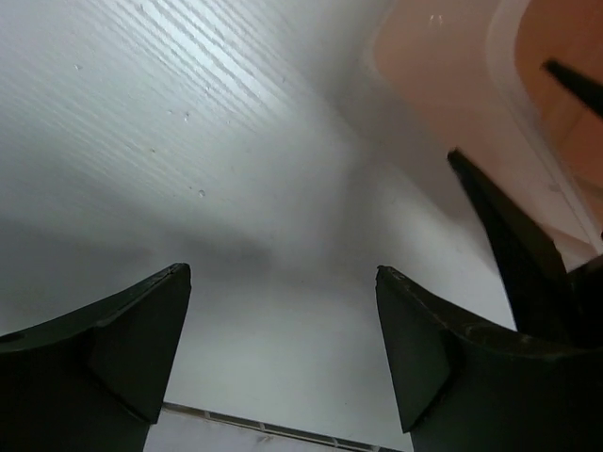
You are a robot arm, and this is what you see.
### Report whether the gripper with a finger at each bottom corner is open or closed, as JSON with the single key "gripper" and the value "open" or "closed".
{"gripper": "open"}

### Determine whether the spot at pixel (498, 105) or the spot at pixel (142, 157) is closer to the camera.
spot at pixel (142, 157)

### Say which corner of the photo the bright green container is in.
The container in the top right corner is pinkish-orange, not green.

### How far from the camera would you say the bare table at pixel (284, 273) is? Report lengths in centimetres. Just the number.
25.5

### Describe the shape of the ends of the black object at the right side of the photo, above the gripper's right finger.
Tapered to narrow points

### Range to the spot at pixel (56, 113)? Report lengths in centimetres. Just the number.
16.7

